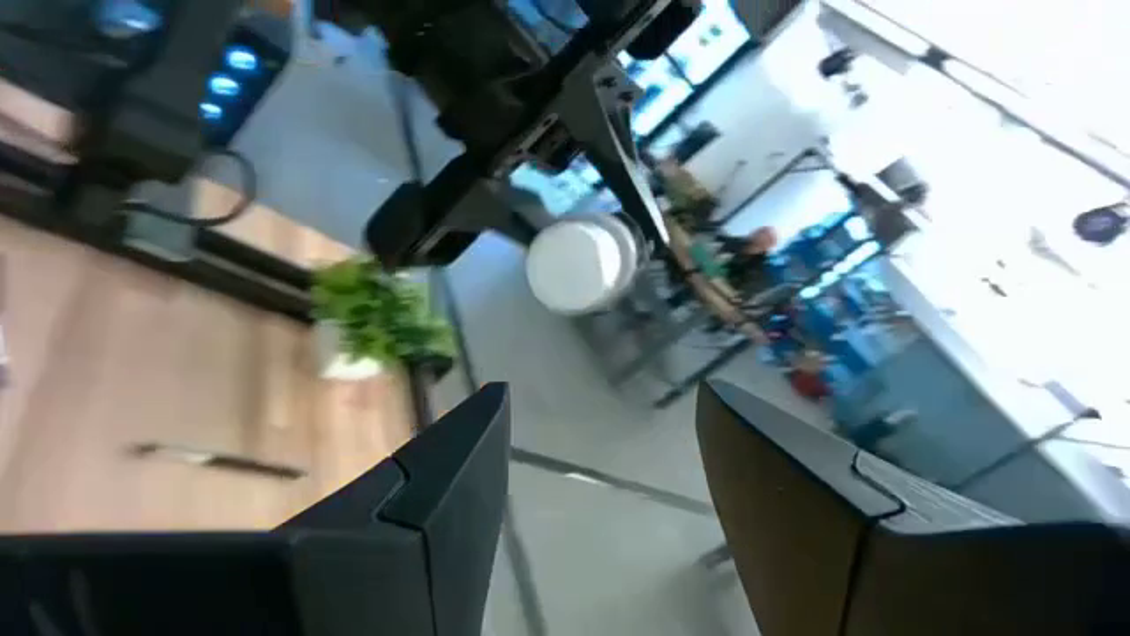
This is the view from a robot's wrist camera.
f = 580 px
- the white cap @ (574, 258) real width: 33 mm
